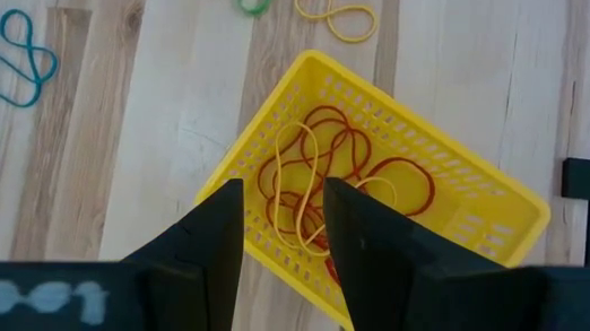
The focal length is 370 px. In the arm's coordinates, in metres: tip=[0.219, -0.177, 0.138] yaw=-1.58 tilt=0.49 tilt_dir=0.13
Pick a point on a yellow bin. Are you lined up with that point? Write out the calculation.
Yellow bin: pixel (477, 211)
Where the gripper would land: (285, 187)
Error right in the picture ≈ 0.118 m
Error up in the picture ≈ -0.016 m
Picture right, in the arm's axes = (cos(yaw), sin(yaw)) = (cos(-1.58), sin(-1.58)) = (-0.009, -1.000)
Picture up, in the arm's axes = (-sin(yaw), cos(yaw)) = (1.000, -0.009)
Move = error right × picture right + error up × picture up = 0.118 × (-0.009, -1.000) + (-0.016) × (1.000, -0.009) = (-0.017, -0.118) m
Goal = tip + move = (0.219, -0.177) + (-0.017, -0.118) = (0.202, -0.295) m
Length of the move = √((-0.017)² + (-0.118)²) = 0.119 m
Lined up (within 0.02 m)? 0.119 ≥ 0.02, so no
